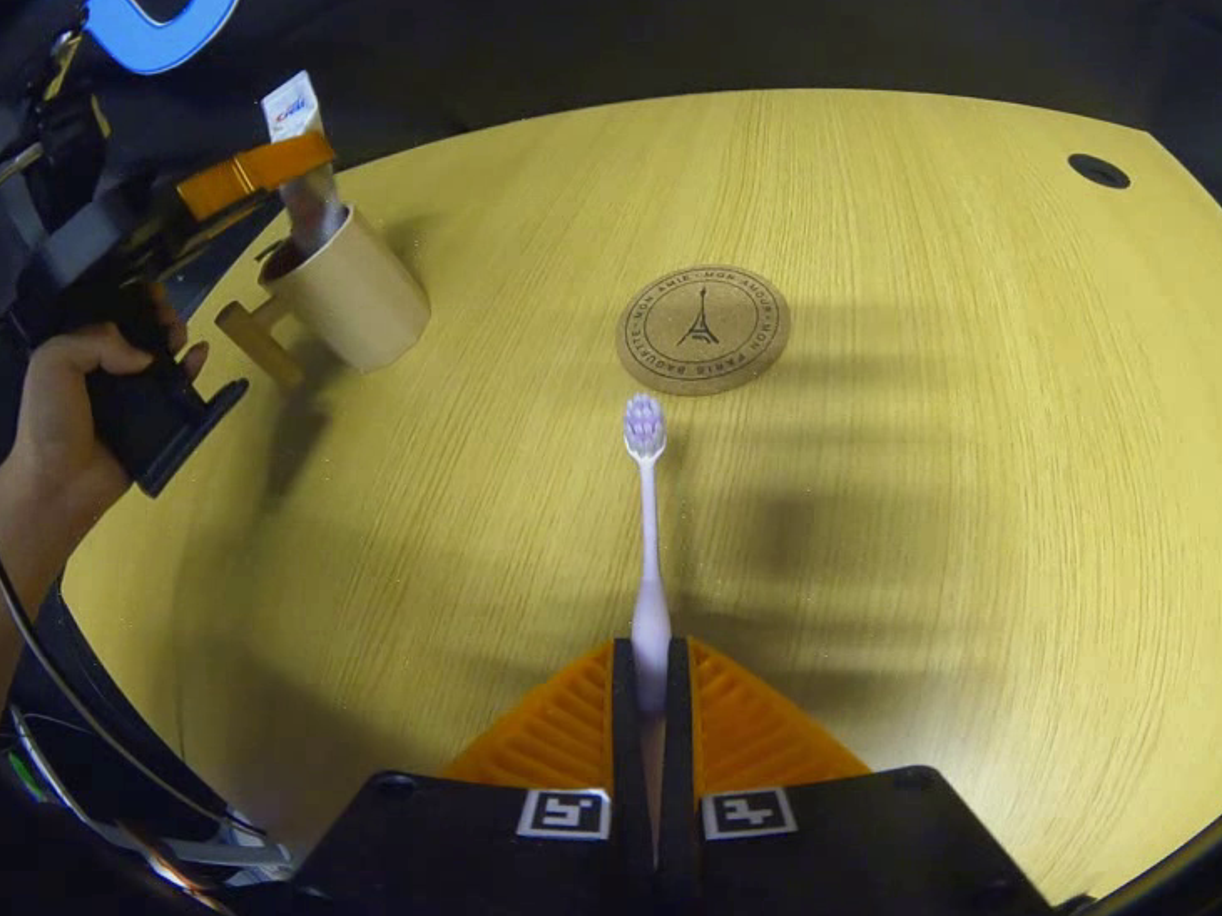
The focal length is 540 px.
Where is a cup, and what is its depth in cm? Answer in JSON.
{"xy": [348, 291], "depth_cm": 26.7}
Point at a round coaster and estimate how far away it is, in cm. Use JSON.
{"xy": [704, 321], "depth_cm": 26.2}
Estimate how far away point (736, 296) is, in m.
0.27
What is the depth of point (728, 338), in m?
0.25
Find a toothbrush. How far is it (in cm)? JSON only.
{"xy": [646, 417], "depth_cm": 18.1}
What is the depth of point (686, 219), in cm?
31.5
